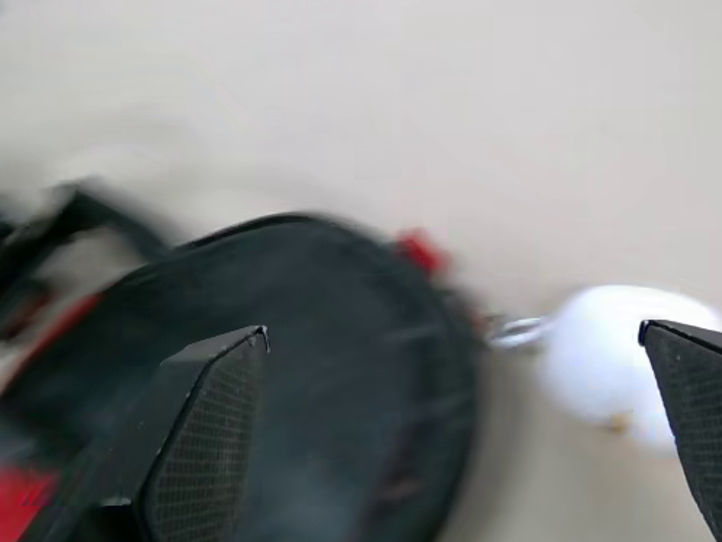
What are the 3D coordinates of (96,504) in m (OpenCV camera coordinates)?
(-0.026, 0.023, 0.057)

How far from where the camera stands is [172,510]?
0.064 meters

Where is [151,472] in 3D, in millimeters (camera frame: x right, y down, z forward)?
(-22, 21, 61)

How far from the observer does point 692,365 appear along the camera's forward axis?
0.280 feet

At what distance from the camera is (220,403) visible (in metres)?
0.080

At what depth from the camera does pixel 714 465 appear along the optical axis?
3.08 inches

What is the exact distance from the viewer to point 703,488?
0.265 ft

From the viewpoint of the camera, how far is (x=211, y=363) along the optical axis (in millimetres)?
79

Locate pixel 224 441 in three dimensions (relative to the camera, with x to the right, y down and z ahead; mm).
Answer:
(-19, 24, 81)

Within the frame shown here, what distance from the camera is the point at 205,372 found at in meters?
0.077

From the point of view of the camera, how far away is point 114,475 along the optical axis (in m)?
0.061

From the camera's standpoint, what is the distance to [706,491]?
0.263 ft
